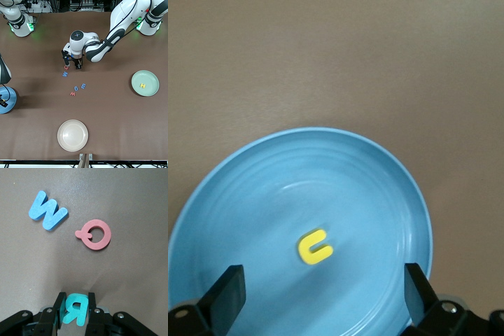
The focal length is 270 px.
nearest to cam (the sky blue plate at (244, 189)|point (421, 71))	The sky blue plate at (244, 189).
nearest to cam (point (246, 251)|point (383, 62))	Point (246, 251).
nearest to cam (point (186, 226)|point (268, 214))	Point (186, 226).
point (357, 226) depth value	8.9 inches.
range to point (344, 256)	8.7 inches.
line length the sky blue plate at (244, 189) to point (357, 226)	3.7 inches.
point (421, 71) / point (344, 256) distance	7.2 inches.
Distance (point (268, 214), point (246, 251))	1.2 inches.
